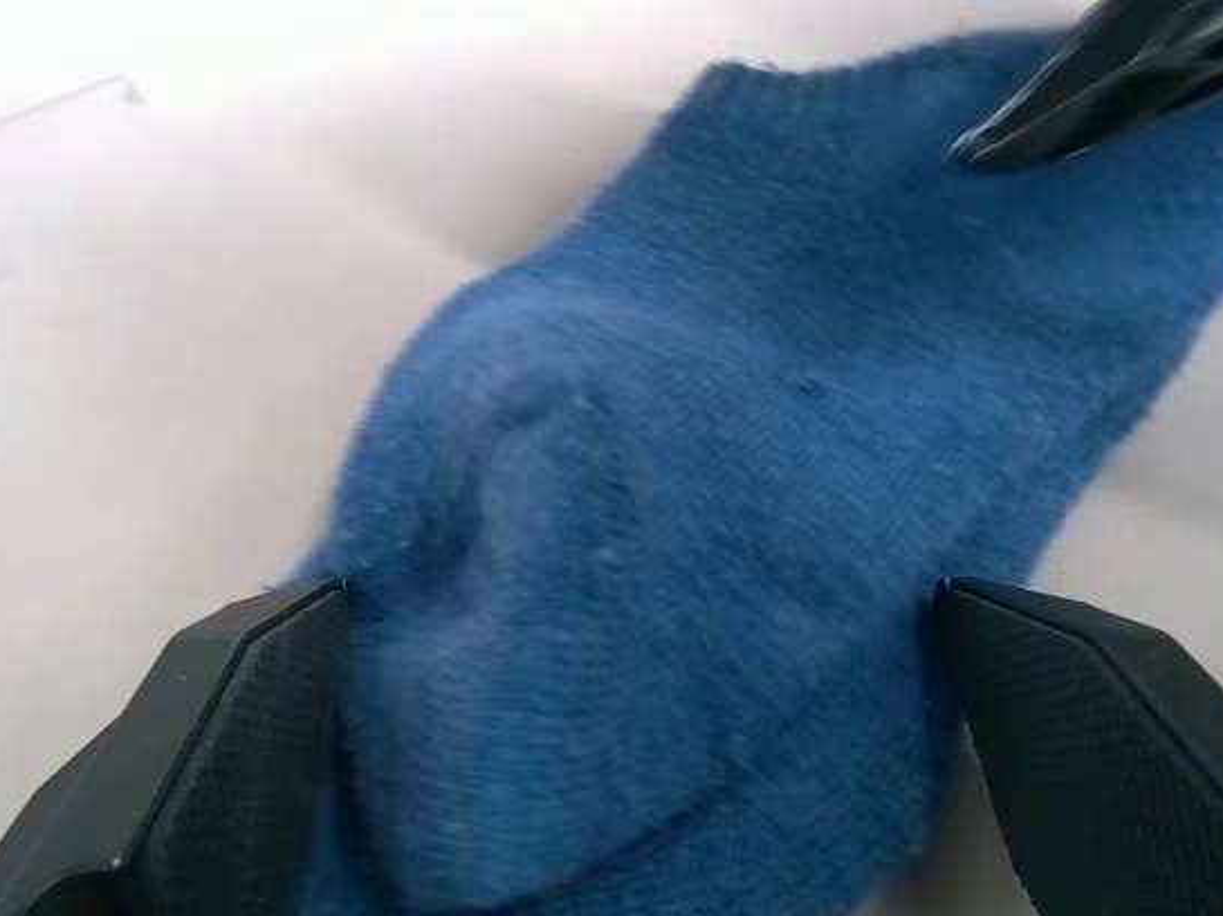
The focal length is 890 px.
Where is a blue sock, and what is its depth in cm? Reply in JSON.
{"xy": [665, 483], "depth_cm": 9.1}
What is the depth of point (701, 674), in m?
0.083
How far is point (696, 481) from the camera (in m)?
0.092
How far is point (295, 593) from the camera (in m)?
0.086
